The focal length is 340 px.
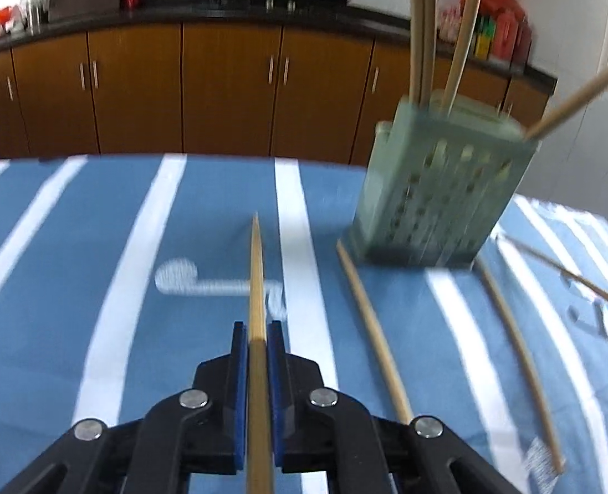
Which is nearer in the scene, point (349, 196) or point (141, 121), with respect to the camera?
point (349, 196)

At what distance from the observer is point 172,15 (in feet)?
3.186

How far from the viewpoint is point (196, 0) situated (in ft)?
4.308

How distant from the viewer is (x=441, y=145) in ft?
0.718

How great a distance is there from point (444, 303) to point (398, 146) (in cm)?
13.9

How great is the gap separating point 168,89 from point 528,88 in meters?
1.788

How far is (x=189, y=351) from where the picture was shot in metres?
0.200

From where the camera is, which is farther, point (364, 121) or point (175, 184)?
point (364, 121)

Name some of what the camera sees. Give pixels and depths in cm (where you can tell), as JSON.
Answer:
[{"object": "long bamboo chopstick", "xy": [257, 287]}, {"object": "blue striped tablecloth", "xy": [37, 320], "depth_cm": 18.4}, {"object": "green perforated utensil holder", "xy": [436, 188], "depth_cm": 24.6}]

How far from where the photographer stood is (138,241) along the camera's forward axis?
265mm

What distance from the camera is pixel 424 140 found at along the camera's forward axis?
216mm

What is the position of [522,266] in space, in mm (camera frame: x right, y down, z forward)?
(259, 21, 342)

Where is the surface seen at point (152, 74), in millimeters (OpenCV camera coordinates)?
(-565, -679, 1105)

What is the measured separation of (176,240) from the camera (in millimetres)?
274

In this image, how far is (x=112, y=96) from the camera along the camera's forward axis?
111.5 centimetres

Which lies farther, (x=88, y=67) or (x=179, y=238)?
(x=88, y=67)

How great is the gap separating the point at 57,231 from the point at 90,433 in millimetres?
273

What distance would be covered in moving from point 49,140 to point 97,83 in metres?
0.375
